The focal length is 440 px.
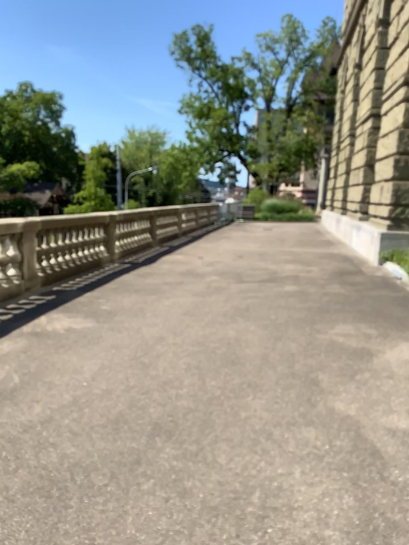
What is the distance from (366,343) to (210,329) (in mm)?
1579

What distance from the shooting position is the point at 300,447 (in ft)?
8.50

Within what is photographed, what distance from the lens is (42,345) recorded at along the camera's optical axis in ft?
14.4

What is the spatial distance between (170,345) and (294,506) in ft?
7.80

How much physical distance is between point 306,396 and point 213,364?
89 centimetres

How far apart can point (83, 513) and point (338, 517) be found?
3.88 feet

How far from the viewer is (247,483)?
2.28 m

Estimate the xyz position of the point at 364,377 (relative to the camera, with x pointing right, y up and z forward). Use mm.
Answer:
(1277, -878, 3533)

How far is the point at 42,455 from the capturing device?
2.49 m

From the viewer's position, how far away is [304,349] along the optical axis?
4.13 m

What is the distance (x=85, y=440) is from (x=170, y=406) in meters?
0.63

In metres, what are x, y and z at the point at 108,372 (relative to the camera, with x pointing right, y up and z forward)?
(-0.77, -0.87, 3.62)

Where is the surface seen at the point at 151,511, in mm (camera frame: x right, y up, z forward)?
(-246, -1150, 2088)

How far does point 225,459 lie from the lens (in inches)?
97.0

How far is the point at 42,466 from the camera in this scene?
7.86 ft

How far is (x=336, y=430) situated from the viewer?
2.78 meters

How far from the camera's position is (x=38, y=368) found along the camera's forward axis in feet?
12.1
